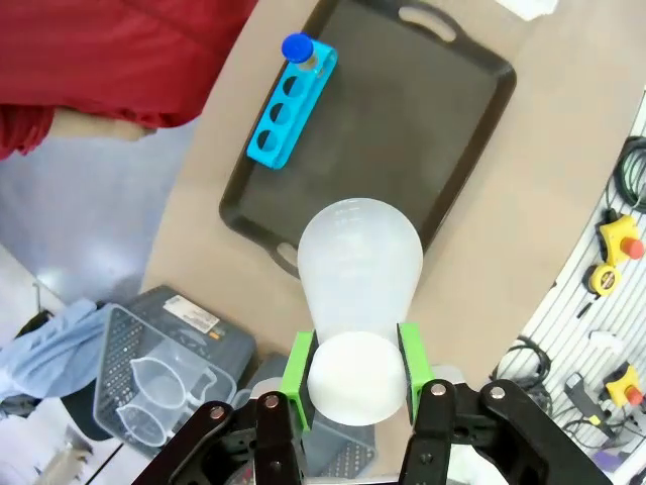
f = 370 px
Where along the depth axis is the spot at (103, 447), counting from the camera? about 203.8cm
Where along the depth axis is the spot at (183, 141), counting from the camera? about 146.9cm
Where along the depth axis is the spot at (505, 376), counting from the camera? about 68.8cm
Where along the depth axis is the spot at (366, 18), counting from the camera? about 43.8cm
